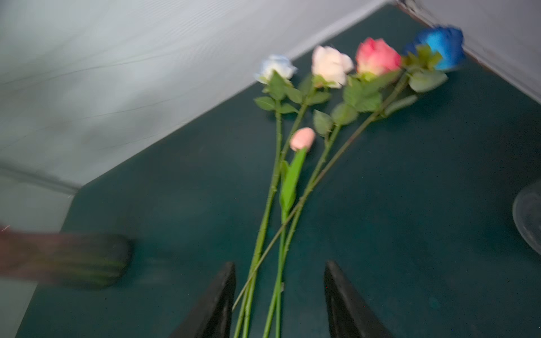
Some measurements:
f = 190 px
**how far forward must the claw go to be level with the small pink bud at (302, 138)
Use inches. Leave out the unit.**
10.5

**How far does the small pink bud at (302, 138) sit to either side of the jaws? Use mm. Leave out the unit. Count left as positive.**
-48

